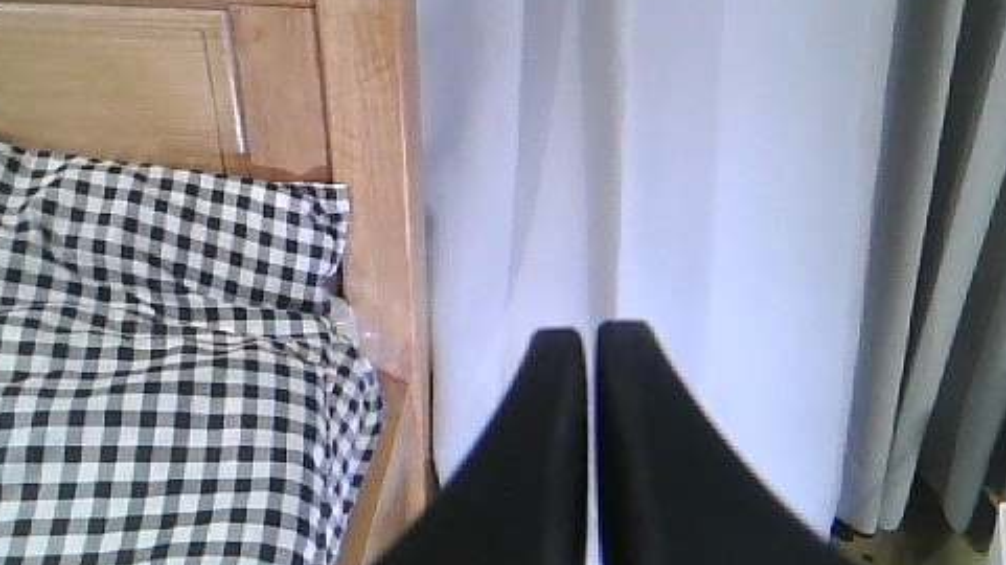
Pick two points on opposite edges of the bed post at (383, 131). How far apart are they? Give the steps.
True size ≈ 7.2 cm
Edges: (330, 134), (420, 129)
Size in the image = sqrt((420 - 330)^2 + (134 - 129)^2) = 90 px
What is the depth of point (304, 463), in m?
0.66
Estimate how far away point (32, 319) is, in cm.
70.8
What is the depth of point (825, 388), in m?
0.98
